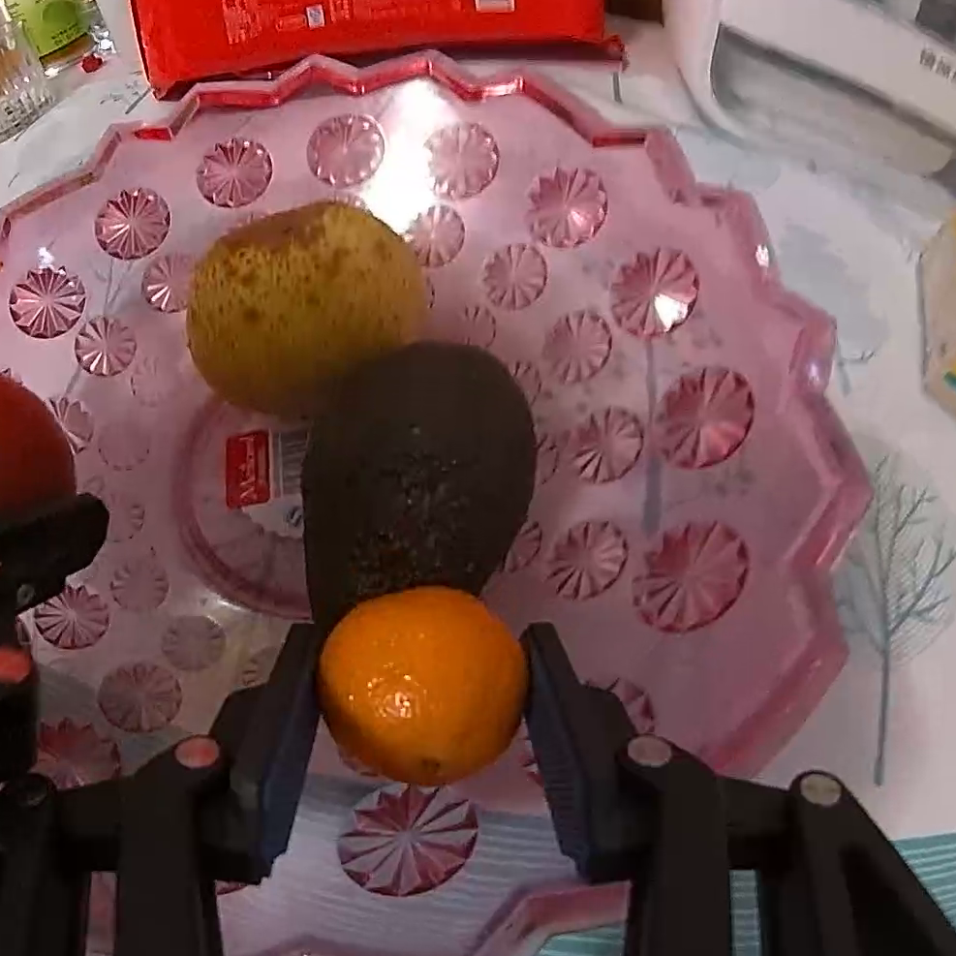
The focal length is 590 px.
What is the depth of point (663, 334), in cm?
15.6
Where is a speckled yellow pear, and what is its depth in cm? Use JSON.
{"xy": [308, 301], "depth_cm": 14.4}
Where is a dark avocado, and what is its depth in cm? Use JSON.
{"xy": [418, 478], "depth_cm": 12.5}
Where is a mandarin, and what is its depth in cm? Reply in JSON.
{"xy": [423, 700], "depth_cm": 9.6}
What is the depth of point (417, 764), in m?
0.095
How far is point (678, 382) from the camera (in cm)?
15.0
